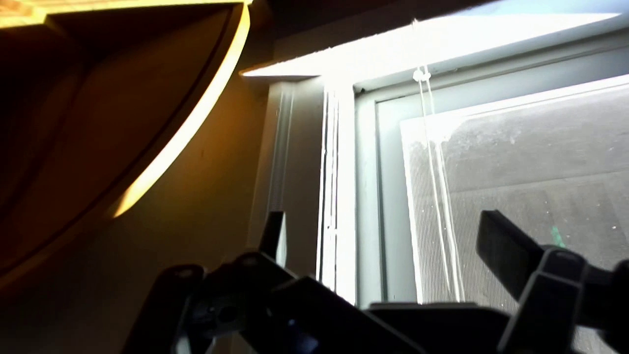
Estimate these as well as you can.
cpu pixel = no cpu in this image
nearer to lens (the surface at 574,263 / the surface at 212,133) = the surface at 574,263
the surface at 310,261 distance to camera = 35 centimetres
